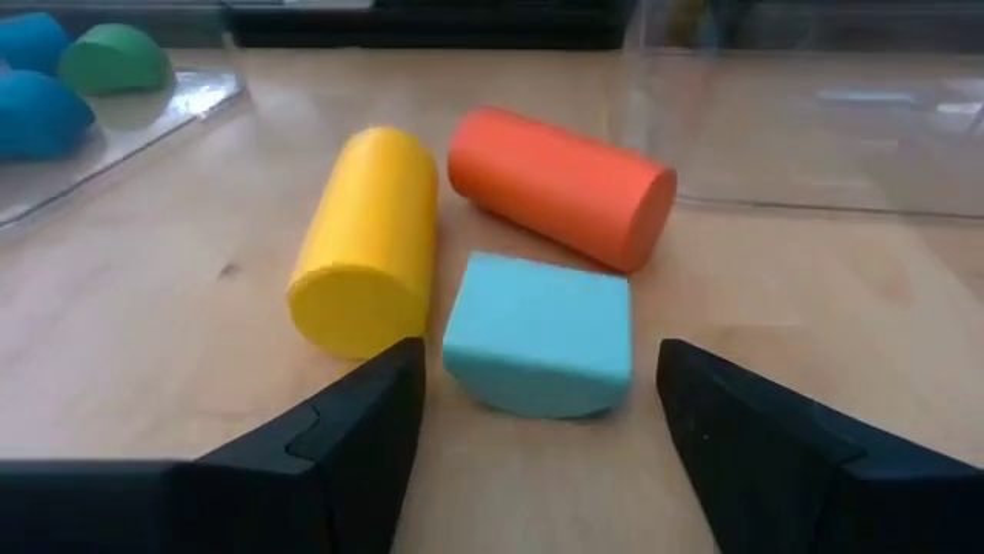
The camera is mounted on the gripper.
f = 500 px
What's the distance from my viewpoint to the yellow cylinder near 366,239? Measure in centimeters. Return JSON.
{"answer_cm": 10.8}

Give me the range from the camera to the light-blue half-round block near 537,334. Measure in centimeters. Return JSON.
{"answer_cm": 9.9}

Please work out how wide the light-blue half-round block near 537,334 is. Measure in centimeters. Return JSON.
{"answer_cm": 3.7}

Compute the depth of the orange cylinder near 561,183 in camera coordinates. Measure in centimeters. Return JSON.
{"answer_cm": 13.1}

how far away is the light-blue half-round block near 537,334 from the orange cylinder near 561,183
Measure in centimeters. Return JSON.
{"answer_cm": 4.9}

